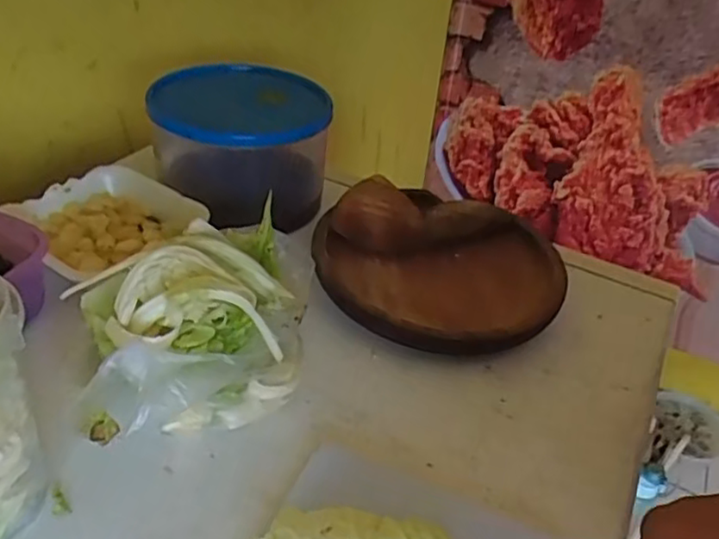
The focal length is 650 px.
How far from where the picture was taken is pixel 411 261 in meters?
0.516

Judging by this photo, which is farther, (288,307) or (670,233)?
(670,233)

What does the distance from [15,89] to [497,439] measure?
504 mm

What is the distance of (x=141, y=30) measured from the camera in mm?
667

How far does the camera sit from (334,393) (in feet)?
1.361

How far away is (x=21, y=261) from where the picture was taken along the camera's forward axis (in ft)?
1.503

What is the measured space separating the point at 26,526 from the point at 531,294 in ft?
1.146

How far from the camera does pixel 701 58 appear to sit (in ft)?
4.228

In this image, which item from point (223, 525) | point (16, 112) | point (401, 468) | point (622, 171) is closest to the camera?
point (223, 525)

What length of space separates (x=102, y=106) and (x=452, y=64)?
1.005 metres

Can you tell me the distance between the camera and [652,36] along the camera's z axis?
1313mm

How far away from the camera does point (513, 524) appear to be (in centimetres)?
35.1

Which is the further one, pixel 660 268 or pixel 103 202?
pixel 660 268

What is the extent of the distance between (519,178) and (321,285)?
1209mm

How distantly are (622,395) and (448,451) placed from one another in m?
0.137

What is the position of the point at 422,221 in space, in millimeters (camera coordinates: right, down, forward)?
(49, -37, 505)

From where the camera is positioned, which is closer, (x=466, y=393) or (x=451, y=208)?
(x=466, y=393)

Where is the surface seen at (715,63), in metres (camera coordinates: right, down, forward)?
(0.700, -0.405, 1.286)

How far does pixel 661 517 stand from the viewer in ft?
0.767

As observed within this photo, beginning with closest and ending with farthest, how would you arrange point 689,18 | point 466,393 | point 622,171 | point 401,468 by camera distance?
point 401,468 → point 466,393 → point 689,18 → point 622,171

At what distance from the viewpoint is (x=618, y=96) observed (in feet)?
4.539

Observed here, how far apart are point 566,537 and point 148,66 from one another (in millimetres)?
596

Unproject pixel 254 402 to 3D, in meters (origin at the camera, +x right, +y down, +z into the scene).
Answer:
(-0.062, 0.079, 0.387)
